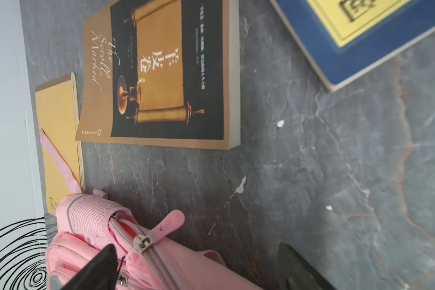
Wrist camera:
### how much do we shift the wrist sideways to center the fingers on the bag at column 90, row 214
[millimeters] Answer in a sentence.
The lateral offset of the bag at column 90, row 214 from the gripper fingertips is 110 mm left.

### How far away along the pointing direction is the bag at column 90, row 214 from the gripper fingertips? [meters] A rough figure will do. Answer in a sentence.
The axial distance from the jaws to the bag at column 90, row 214 is 0.09 m.

